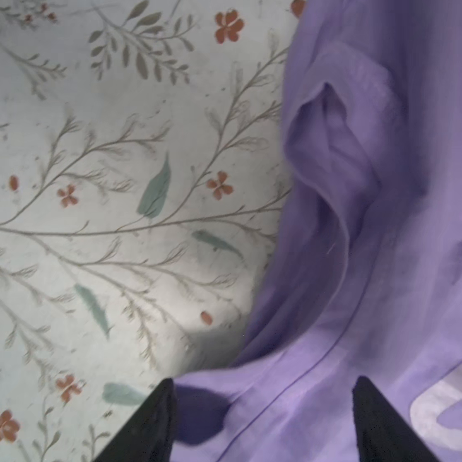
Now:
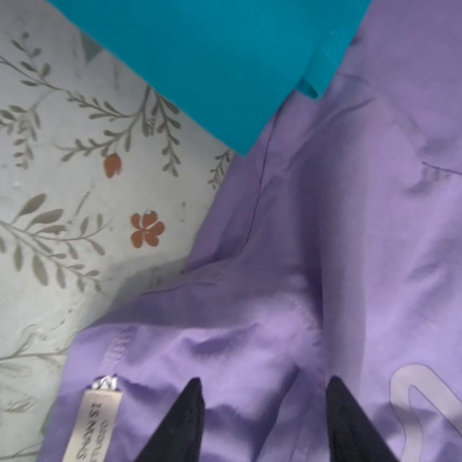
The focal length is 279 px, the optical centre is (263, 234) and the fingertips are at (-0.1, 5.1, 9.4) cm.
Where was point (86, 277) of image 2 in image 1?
[177, 70]
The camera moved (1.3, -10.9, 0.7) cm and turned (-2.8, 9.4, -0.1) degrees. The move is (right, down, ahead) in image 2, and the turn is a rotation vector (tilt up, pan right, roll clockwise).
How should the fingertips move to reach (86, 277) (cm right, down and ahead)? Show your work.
Same point in image 1: (177, 70)
Lens distortion: small
Without the rotation = (177, 70) rotated by (2.8, -9.4, 0.1) degrees = (120, 39)
Shift in y = 39 − 277 = -238 px
Pixels from centre = 39 − 234 = -195 px
Depth = (focal length × move down − pixels from centre × move ahead) / shift = (279 × (-10.9) − (-195) × 0.7) / (-238) = (-3041.1 − (-136.5)) / (-238) = -2904.6 / (-238) = 12.2 cm
Right of the camera ≈ -7.7 cm
Down from the camera ≈ 1.7 cm
From the fingertips = (right, down, depth) − fingertips = (-7.7, 1.7, 12.2) − (-0.1, 5.1, 9.4) = (-7.6, -3.4, 2.8) cm
Would the fingertips close on that exact spot? no
